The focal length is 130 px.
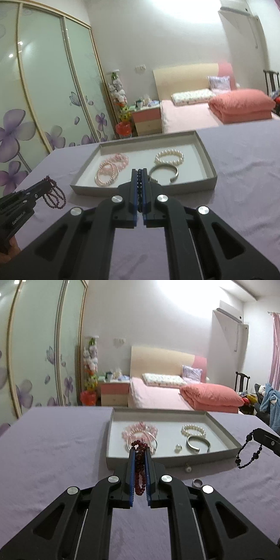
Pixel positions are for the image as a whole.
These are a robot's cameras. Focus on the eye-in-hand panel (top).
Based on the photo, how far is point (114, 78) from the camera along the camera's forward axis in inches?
78.62

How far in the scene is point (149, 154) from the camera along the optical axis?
0.388 metres

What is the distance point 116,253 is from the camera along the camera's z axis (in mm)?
151

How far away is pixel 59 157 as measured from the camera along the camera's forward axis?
52.8cm

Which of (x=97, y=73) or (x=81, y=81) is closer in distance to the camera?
(x=81, y=81)

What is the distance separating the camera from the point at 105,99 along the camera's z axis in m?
2.181

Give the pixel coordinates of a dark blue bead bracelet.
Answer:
(139, 183)

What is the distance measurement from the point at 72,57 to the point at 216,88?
7.136 feet

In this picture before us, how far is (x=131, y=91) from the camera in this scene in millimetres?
2237

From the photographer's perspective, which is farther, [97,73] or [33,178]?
[97,73]

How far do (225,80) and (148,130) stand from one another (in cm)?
163.8

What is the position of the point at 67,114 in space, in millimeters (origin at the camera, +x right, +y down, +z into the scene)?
(-776, -277, 1251)

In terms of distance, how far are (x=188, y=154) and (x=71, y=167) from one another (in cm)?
38.9

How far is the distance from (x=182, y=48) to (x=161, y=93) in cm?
90.6

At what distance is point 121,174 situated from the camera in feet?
1.102

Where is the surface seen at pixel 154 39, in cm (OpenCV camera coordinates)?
(24.8, -168.7, 175.3)

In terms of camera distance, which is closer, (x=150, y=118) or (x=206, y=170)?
(x=206, y=170)

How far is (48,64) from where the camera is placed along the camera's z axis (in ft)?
3.022
